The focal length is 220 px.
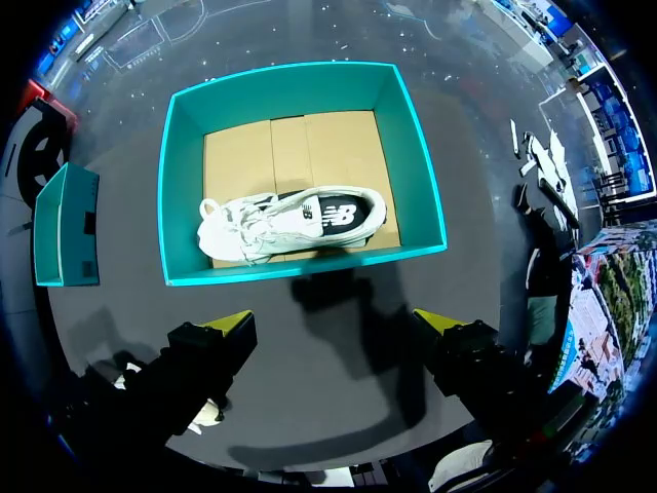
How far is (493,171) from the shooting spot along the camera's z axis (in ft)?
4.035

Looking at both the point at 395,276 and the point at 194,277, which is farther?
the point at 395,276

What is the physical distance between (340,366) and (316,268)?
254 mm

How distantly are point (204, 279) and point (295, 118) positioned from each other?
1.091ft

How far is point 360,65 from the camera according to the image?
0.855 feet

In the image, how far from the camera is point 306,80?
285mm

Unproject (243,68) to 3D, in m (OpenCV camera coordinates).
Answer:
(-0.219, -0.412, 0.381)

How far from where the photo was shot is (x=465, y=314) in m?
0.401

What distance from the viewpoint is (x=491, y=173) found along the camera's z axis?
1.227 meters

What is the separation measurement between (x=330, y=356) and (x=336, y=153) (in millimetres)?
381

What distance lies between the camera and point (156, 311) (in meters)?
0.331

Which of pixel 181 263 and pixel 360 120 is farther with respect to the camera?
pixel 360 120

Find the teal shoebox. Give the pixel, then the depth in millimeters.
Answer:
(309, 265), 236 millimeters

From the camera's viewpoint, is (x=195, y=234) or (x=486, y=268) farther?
(x=486, y=268)

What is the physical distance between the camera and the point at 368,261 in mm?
240

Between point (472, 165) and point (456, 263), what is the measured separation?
0.240 meters

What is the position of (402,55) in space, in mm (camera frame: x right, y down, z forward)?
(255, -662, 562)

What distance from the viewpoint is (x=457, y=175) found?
16.47 inches
